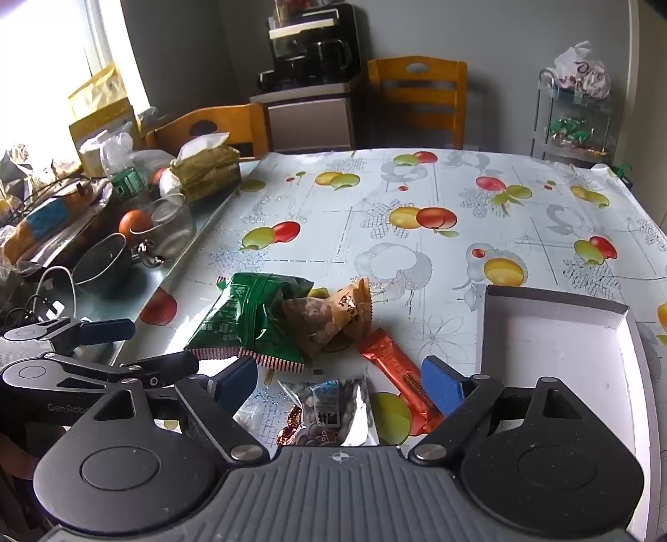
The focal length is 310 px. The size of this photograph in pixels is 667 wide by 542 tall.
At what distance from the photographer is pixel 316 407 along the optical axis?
0.783ft

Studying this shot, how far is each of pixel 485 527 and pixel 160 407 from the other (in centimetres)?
9.0

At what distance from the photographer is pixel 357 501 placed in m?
0.043

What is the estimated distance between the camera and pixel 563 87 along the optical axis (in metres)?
0.805

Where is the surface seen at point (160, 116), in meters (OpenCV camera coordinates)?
(-0.675, -0.630, 0.887)

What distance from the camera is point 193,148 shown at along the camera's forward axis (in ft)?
1.687

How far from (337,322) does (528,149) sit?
1.503 meters

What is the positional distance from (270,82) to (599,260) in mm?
1285

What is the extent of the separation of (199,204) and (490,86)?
1327 mm

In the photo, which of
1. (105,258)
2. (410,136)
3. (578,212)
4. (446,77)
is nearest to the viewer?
(578,212)

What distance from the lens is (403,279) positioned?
367mm

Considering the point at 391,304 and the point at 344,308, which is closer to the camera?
the point at 344,308

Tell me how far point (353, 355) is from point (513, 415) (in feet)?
0.752

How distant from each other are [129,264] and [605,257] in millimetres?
766

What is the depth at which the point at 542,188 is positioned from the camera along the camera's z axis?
18.52 inches

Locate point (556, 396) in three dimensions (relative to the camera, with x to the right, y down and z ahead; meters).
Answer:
(0.065, 0.034, 0.072)

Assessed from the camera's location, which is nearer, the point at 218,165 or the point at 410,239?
the point at 410,239

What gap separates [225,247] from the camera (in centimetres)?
45.5

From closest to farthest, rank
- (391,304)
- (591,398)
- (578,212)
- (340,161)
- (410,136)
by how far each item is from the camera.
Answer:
(591,398) → (391,304) → (578,212) → (340,161) → (410,136)

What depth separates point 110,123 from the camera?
1.908 ft

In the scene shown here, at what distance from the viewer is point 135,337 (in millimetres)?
322

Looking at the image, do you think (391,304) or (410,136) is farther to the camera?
(410,136)

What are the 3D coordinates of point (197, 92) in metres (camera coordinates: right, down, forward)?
(-0.624, -0.839, 1.054)
